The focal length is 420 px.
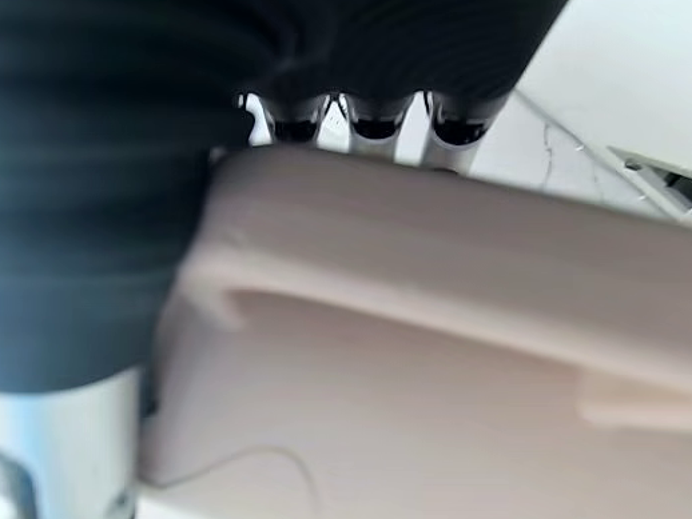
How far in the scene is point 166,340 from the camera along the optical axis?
0.239ft

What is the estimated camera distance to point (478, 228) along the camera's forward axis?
0.06 metres

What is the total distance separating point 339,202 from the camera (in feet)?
0.21

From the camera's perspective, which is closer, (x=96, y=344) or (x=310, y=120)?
(x=96, y=344)

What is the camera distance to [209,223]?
2.43 inches

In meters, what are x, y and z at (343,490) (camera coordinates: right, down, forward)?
(0.000, 0.043, 0.076)

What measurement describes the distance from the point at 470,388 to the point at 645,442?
3.1 cm

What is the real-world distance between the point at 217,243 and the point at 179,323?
21 millimetres

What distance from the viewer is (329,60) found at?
79 mm

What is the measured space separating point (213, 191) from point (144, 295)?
1.9 cm

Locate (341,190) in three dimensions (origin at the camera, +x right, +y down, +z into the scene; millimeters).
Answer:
(-1, -10, 63)

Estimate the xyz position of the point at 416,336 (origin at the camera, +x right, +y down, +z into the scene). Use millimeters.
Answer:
(12, 13, 71)

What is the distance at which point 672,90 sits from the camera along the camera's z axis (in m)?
0.47

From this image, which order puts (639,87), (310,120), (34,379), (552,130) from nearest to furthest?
1. (34,379)
2. (310,120)
3. (639,87)
4. (552,130)

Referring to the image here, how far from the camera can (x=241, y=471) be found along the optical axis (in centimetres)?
7.6

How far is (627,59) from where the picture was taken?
47.1 centimetres

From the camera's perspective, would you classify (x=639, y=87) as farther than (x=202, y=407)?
Yes

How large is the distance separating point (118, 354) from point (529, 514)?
3.01 inches

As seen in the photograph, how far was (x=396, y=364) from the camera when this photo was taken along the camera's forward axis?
72 mm

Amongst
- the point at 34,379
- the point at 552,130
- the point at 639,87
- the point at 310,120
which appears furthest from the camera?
the point at 552,130

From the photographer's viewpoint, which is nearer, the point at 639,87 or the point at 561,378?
the point at 561,378

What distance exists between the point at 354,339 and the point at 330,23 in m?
0.05

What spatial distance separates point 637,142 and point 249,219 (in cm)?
64.7
